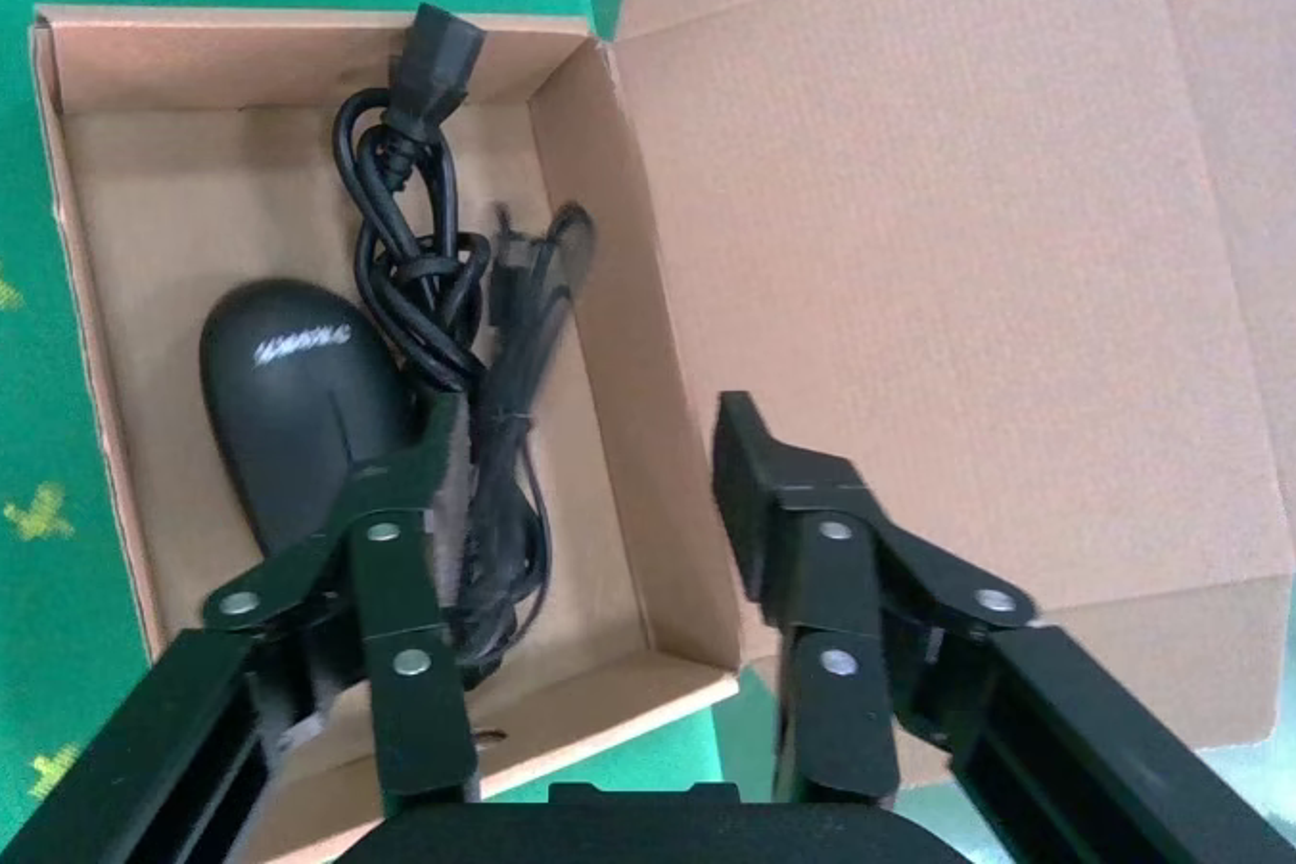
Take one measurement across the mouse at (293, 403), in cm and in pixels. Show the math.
Actual span: about 6.2 cm
Edges: (213, 437), (393, 362)
Span in the image = sqrt((393 - 213)^2 + (437 - 362)^2) = 195 px
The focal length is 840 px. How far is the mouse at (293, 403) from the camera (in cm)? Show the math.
Depth = focal length * actual span / span in the image = 840 * 6.2 / 195 = 26.7 cm
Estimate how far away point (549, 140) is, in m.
0.352
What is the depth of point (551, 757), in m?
0.272
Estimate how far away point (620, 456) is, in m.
0.351
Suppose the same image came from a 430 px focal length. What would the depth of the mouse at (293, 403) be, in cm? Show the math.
Depth = focal length * actual span / span in the image = 430 * 6.2 / 195 = 13.7 cm
